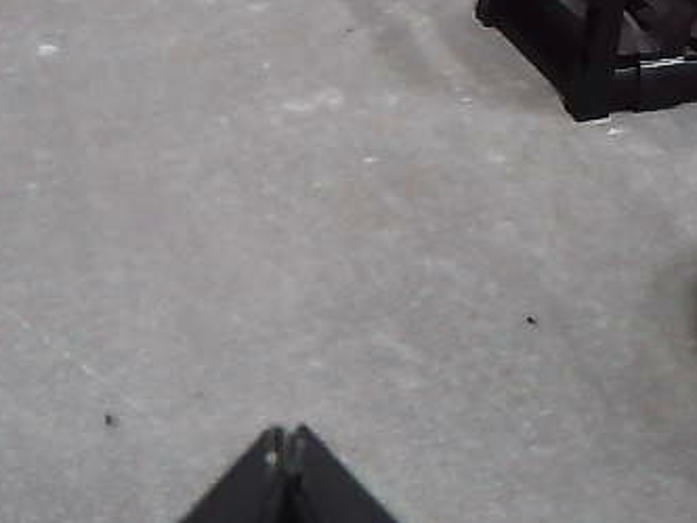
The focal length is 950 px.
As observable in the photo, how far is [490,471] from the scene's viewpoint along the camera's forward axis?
0.281 metres

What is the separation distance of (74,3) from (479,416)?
13.76 inches

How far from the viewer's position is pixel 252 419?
291 millimetres

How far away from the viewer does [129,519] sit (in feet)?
0.850

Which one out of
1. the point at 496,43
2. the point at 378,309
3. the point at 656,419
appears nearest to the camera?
the point at 656,419

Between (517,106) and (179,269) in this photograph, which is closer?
(179,269)

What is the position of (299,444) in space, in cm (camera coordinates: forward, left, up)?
(12.2, 0.6, -2.4)

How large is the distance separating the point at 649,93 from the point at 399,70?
0.117m

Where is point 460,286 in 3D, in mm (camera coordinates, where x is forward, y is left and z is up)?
(346, -40, -9)

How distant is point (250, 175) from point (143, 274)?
0.249 feet

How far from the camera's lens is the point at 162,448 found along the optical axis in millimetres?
279

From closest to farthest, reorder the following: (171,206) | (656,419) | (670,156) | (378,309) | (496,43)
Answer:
1. (656,419)
2. (378,309)
3. (171,206)
4. (670,156)
5. (496,43)

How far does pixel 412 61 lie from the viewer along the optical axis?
0.484 m

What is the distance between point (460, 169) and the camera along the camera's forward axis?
0.407 metres

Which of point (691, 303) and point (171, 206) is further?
point (171, 206)

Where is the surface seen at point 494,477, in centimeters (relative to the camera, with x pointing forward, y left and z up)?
(27.9, -4.2, -6.3)

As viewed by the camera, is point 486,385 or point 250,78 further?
point 250,78

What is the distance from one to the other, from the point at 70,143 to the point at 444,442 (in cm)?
21.8

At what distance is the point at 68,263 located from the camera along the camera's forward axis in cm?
34.3

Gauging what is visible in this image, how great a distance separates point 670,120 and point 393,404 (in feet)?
0.744

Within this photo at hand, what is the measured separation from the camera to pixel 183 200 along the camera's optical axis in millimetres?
378

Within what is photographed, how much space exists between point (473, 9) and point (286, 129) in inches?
6.56

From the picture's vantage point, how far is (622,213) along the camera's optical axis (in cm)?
38.8
